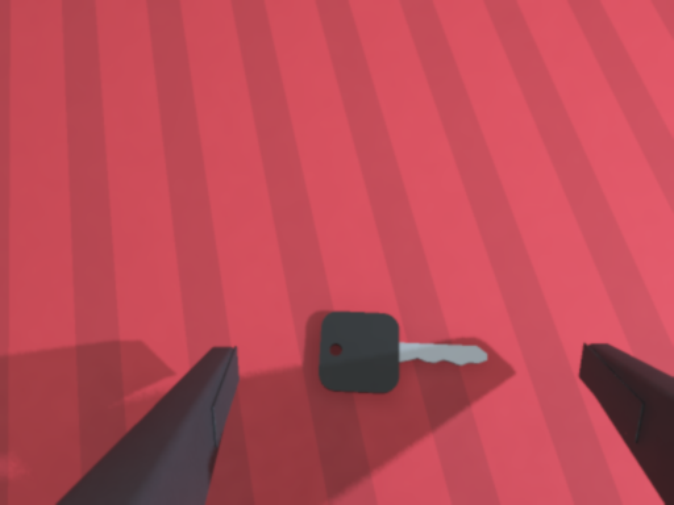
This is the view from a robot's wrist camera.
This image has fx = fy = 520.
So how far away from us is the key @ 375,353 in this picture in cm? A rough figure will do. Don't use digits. sixteen centimetres
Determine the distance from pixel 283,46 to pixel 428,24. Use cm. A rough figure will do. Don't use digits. six centimetres
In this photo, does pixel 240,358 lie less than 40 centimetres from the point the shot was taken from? yes
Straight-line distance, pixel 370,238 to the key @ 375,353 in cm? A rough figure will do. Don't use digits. four centimetres
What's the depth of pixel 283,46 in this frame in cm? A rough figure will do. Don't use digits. twenty-one centimetres
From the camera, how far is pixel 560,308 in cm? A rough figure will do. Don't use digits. seventeen centimetres
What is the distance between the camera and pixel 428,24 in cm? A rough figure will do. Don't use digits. twenty-two centimetres
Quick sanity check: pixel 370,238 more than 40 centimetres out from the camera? no
